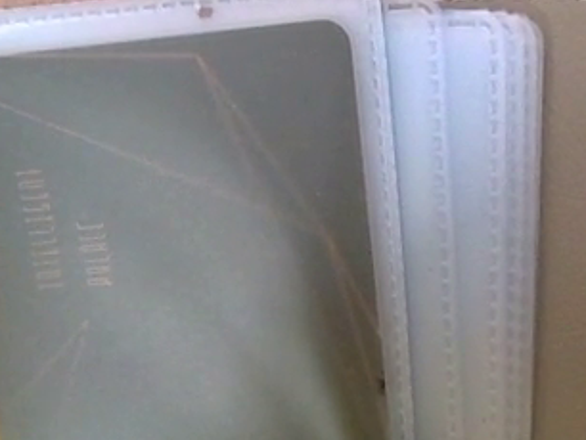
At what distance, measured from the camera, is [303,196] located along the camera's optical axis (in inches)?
3.36

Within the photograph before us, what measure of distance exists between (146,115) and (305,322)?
0.030 metres

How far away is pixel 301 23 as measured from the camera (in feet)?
0.269

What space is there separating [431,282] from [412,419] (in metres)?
0.017

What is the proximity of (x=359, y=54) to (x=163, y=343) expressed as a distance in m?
0.042

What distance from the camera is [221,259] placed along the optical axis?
90mm

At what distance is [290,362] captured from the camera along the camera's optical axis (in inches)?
3.53

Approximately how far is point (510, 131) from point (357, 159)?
0.017m

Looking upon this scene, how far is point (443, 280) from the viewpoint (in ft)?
0.272

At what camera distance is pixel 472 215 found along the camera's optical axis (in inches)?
3.18

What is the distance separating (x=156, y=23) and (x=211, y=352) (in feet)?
0.129

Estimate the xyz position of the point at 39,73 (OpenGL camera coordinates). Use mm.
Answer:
(-30, 17, -92)

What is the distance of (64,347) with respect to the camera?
0.098m

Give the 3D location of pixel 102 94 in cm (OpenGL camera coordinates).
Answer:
(-2.2, 1.5, -9.1)

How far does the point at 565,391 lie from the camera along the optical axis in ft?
0.267

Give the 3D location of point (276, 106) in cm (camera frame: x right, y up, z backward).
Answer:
(-0.2, 1.3, -8.5)

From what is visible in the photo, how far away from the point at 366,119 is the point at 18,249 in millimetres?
48

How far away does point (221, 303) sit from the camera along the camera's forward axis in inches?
3.58
